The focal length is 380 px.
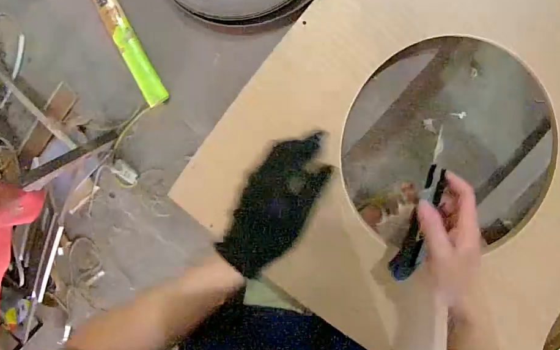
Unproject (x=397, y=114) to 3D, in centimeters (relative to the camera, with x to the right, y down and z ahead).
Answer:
(38.0, -19.4, 117.3)

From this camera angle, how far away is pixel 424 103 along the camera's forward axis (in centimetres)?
118.4

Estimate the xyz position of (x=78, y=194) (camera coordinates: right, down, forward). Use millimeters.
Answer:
(-844, 95, 1420)

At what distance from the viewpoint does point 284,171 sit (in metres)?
0.386

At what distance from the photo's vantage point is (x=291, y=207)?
38.2 cm

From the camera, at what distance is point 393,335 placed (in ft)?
1.721

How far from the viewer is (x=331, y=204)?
1.572 feet

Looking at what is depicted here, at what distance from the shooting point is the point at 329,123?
18.20 inches

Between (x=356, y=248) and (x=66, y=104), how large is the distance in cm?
128.7

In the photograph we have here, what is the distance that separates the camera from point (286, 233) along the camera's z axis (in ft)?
1.265

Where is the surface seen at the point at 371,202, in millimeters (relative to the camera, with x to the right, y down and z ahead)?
(314, 96, 1273)

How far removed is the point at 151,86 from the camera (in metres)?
0.473

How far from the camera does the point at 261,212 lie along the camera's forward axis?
0.388 meters
